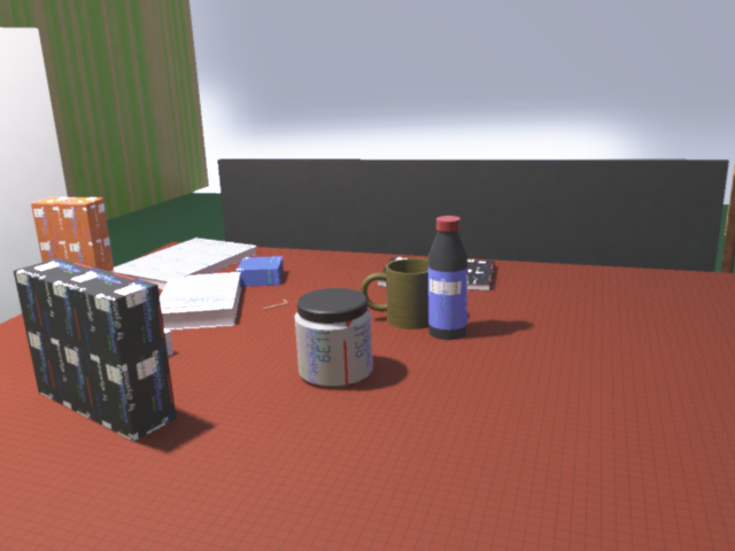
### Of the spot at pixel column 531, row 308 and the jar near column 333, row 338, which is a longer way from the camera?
the spot at pixel column 531, row 308

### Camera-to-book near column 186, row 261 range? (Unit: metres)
1.233 metres

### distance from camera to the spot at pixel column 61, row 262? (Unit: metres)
0.761 metres

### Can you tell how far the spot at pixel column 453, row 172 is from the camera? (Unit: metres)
1.449 metres

